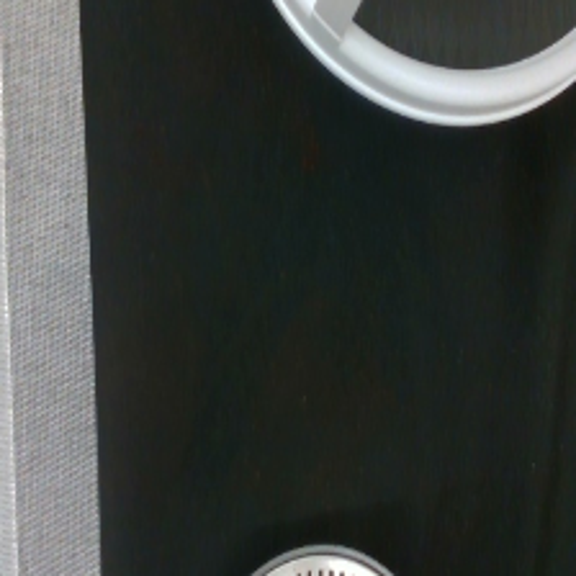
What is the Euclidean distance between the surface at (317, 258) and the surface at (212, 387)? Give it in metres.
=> Estimated: 0.078 m.
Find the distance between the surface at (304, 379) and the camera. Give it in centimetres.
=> 36.0 cm from the camera.
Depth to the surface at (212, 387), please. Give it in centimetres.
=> It's about 35.2 cm away.
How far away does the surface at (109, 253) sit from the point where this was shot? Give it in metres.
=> Somewhere near 0.346 m.
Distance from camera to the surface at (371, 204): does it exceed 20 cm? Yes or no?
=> Yes.
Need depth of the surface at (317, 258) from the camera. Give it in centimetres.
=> That's 36.5 cm.
